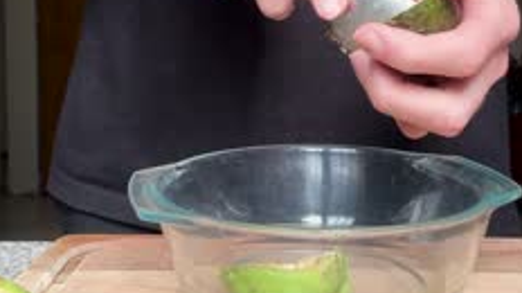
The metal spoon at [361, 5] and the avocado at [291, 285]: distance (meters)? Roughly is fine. 0.17 m.
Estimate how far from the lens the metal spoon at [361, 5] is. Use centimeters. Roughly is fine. 100 cm.
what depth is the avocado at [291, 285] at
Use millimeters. 946 mm.
